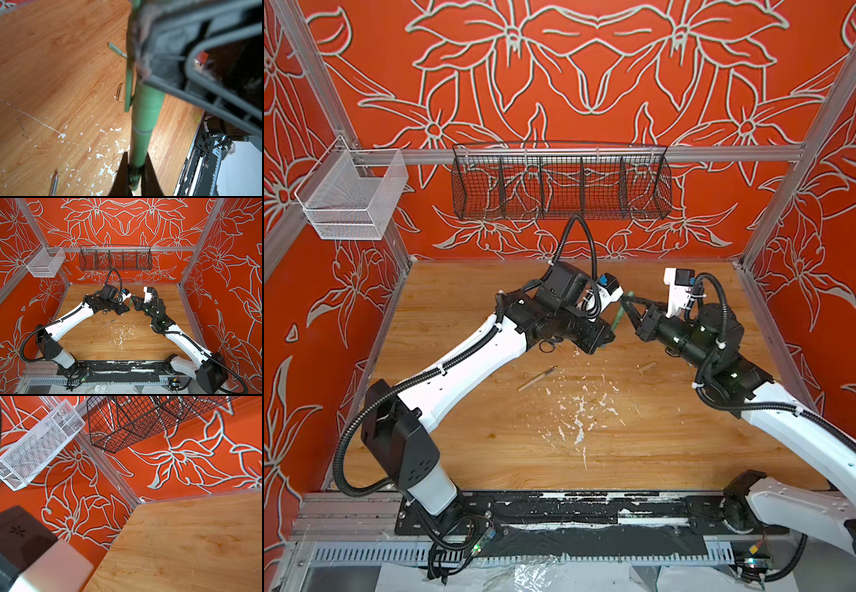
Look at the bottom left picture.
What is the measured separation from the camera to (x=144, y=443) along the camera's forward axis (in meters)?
0.722

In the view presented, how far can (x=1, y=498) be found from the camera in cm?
68.3

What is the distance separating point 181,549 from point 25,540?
1.749 ft

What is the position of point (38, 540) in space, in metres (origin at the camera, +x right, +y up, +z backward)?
(-0.039, -0.019, -0.099)

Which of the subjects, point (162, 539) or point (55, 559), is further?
point (162, 539)

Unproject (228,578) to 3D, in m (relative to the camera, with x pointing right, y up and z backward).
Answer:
(0.192, -0.156, -0.441)

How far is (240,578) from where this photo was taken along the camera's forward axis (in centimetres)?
42.6

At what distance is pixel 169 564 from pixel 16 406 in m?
0.641

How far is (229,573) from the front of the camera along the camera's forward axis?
0.448 meters

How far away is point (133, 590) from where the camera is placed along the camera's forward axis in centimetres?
59.3

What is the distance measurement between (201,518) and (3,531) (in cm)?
58.2

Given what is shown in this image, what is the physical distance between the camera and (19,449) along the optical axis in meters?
0.569

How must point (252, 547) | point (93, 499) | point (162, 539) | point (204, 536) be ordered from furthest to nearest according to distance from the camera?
1. point (93, 499)
2. point (162, 539)
3. point (204, 536)
4. point (252, 547)

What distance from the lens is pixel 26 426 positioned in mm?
744

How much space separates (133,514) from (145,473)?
6.64 inches

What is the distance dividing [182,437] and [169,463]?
113mm

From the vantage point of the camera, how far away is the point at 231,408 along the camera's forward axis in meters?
0.495

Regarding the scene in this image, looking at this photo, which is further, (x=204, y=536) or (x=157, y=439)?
(x=157, y=439)

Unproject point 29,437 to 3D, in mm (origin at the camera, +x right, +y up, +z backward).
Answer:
(-253, 133, -590)

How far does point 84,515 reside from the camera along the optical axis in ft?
2.739

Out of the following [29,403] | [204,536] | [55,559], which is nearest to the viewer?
[55,559]

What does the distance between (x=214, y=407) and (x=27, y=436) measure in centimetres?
45.2

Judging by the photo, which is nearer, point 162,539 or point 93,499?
point 162,539
